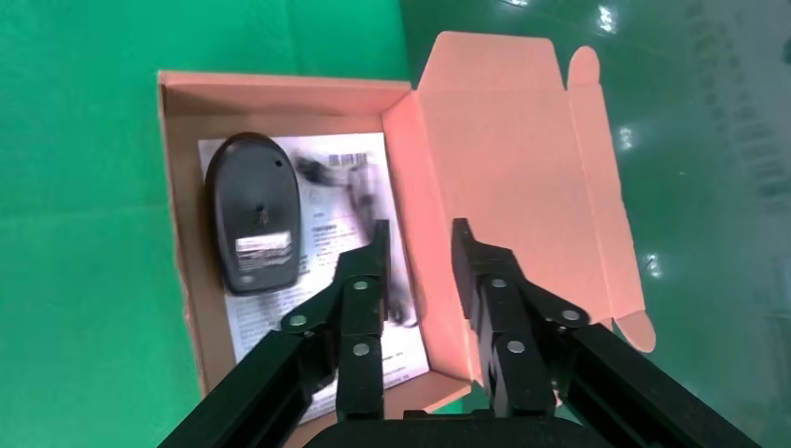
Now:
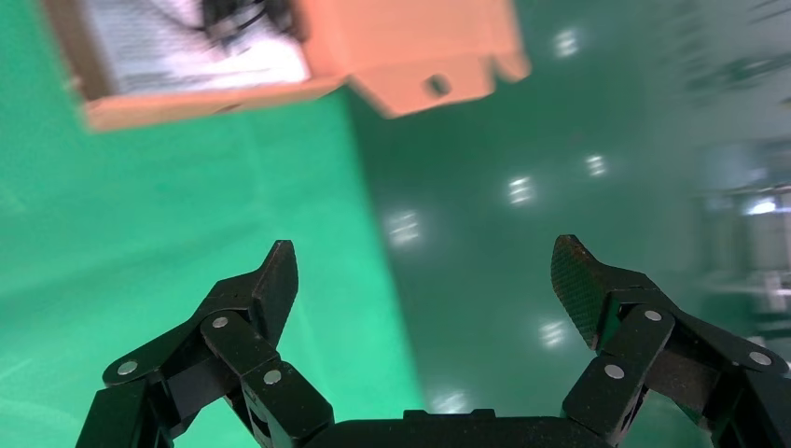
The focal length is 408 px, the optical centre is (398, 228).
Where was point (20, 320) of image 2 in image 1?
out of view
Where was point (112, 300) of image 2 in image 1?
out of view
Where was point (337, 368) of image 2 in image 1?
out of view
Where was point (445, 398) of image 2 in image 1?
out of view
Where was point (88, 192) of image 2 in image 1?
out of view
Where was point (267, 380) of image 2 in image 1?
on the gripper
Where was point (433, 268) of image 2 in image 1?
out of view
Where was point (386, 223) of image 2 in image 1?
out of view
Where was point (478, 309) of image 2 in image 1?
out of view
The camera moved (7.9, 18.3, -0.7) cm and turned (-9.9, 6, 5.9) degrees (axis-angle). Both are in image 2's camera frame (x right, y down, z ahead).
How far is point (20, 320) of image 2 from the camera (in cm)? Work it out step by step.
Same point in image 1: out of view, so can't triangulate
Depth ≈ 24.5 cm
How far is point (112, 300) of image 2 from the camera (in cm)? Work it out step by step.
Same point in image 1: out of view, so can't triangulate
Depth ≈ 27.3 cm
